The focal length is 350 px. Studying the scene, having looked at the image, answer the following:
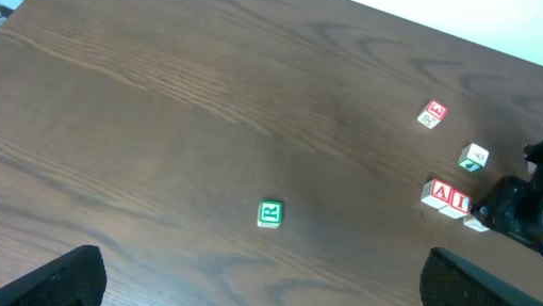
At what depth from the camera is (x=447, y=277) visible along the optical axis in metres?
0.085

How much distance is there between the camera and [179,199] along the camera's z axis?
0.500m

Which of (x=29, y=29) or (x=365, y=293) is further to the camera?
(x=29, y=29)

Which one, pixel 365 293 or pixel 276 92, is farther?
pixel 276 92

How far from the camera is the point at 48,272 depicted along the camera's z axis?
7.4 cm

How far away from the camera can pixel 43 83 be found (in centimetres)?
54.3

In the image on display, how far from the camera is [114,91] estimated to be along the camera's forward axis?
0.554 meters

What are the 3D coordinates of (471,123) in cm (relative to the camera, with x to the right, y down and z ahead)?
(34.8, -5.2, 61.0)

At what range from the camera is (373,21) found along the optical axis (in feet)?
2.217

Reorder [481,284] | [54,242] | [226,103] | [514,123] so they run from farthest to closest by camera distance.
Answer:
[514,123]
[226,103]
[54,242]
[481,284]

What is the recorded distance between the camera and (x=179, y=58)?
1.941 ft

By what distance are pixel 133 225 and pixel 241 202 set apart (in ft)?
0.504

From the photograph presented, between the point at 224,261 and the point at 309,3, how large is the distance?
1.655 feet

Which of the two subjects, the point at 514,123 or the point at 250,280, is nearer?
the point at 250,280

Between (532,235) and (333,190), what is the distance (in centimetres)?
24.5

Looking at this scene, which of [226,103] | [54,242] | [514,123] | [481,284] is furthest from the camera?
[514,123]

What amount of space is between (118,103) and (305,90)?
309 mm

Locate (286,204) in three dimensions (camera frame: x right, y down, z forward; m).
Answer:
(0.022, 0.075, 0.516)

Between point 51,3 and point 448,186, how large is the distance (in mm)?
758

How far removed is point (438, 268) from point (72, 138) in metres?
0.551

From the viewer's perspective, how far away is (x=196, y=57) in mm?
597

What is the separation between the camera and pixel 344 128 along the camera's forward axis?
0.576 m

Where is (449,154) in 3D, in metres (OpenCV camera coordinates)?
(0.296, 0.001, 0.582)
